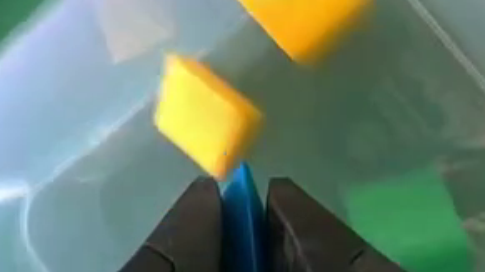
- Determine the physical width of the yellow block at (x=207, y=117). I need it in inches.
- 1.3 inches
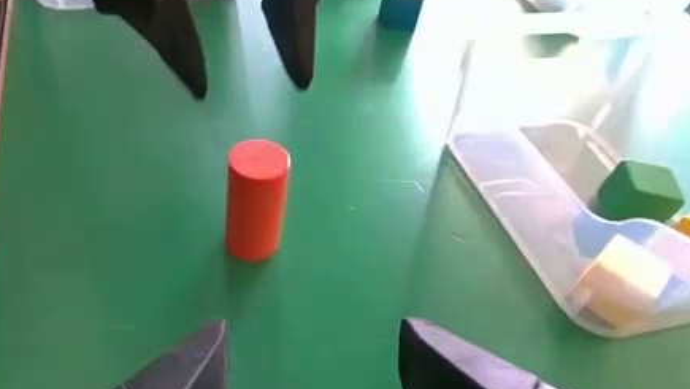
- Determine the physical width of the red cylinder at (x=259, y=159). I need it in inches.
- 1.1 inches
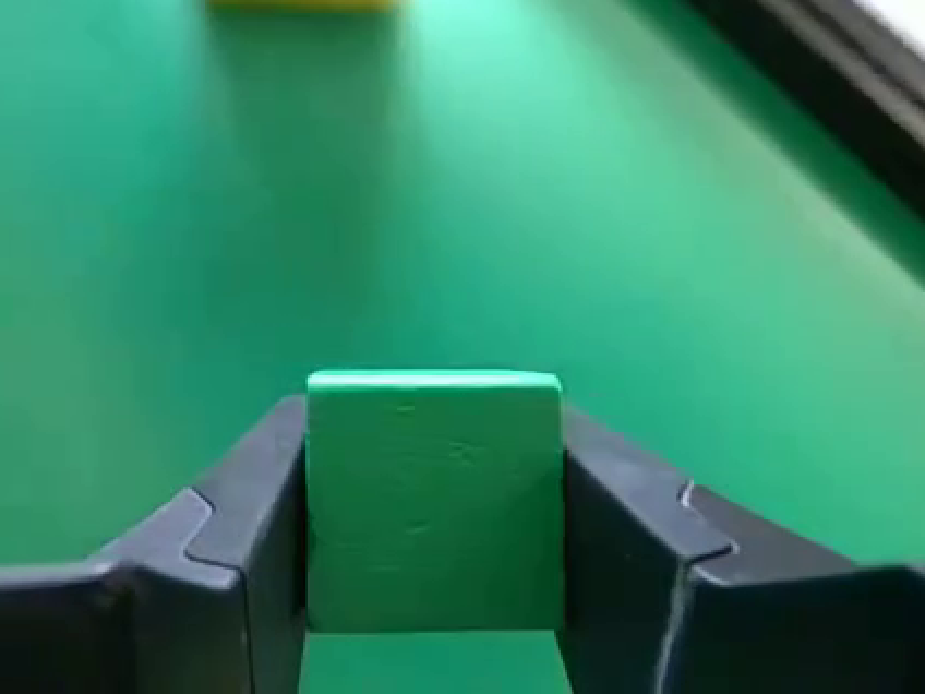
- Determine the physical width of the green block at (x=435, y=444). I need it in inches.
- 1.2 inches
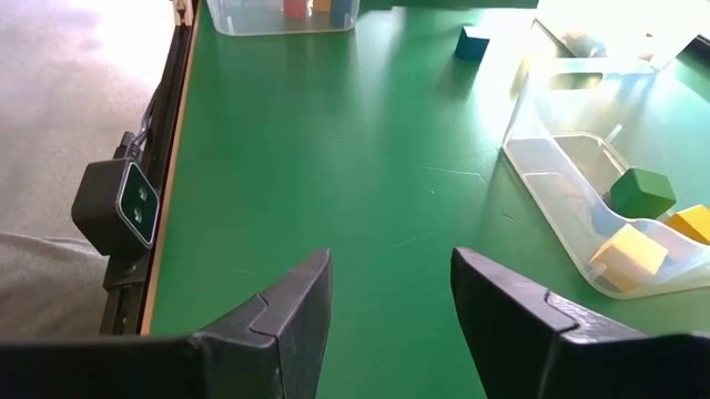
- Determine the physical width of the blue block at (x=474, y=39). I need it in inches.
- 1.4 inches
